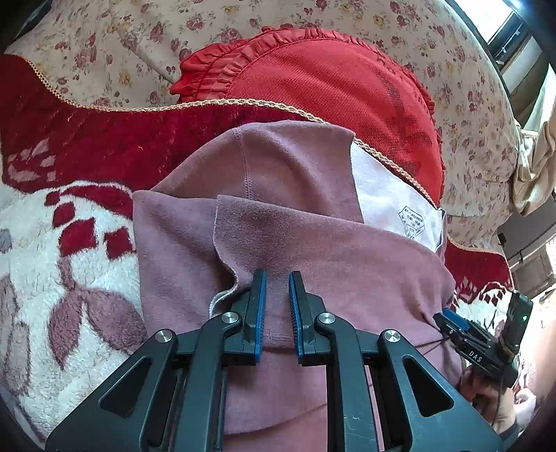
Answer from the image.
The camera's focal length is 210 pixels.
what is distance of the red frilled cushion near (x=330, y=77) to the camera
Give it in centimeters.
About 15.9 centimeters.
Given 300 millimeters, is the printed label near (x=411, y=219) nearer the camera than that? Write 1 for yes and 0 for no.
1
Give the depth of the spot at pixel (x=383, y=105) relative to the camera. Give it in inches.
About 6.8 inches.
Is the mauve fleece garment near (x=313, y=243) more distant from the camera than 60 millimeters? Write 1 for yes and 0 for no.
1
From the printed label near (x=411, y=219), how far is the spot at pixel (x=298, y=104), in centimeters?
About 15.1 centimeters.
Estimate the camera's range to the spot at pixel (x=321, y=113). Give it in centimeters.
About 16.3 centimeters.
